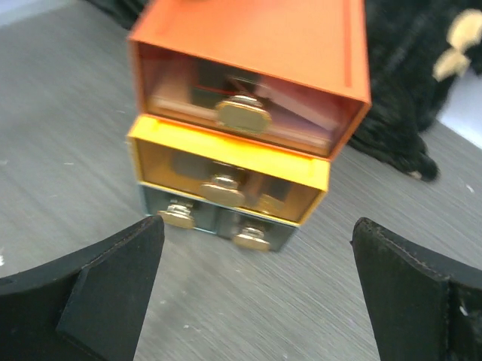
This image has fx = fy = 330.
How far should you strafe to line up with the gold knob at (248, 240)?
Left 10 mm

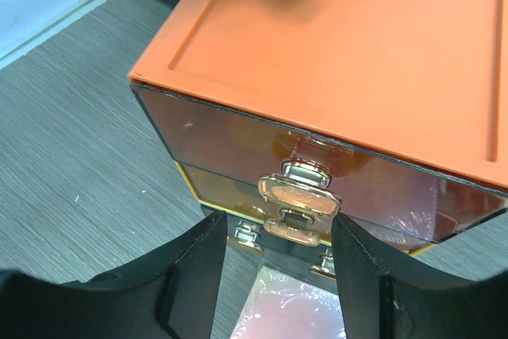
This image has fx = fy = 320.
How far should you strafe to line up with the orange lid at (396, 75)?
Right 52 mm

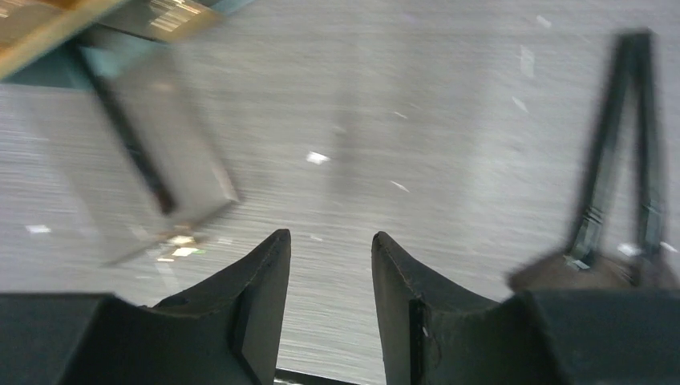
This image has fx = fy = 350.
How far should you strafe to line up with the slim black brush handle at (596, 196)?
Right 179 mm

